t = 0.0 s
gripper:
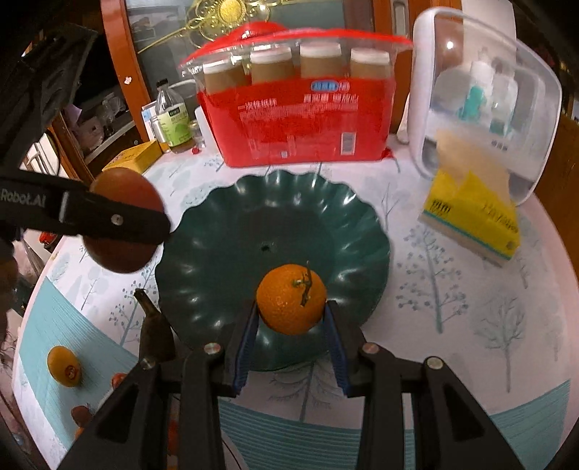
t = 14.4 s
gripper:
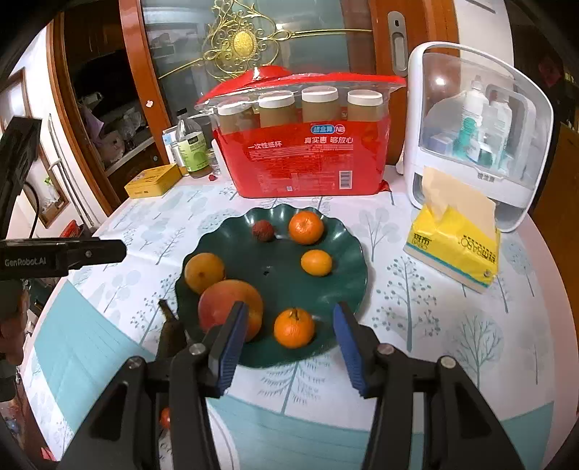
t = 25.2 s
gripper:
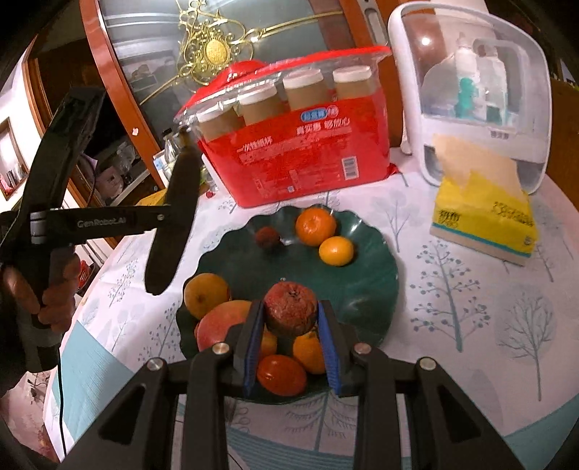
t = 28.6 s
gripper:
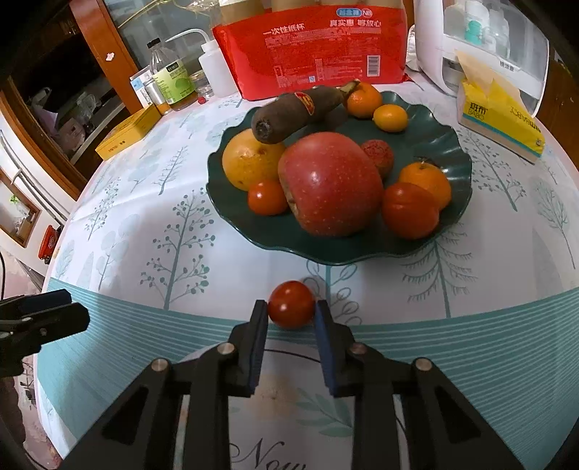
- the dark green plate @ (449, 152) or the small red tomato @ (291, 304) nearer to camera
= small red tomato
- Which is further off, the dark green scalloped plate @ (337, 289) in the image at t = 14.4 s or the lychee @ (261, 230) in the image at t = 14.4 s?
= lychee
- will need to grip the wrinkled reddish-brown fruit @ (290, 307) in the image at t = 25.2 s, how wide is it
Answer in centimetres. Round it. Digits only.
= 3
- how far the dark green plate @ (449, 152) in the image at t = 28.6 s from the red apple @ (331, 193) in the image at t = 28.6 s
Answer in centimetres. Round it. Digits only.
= 14
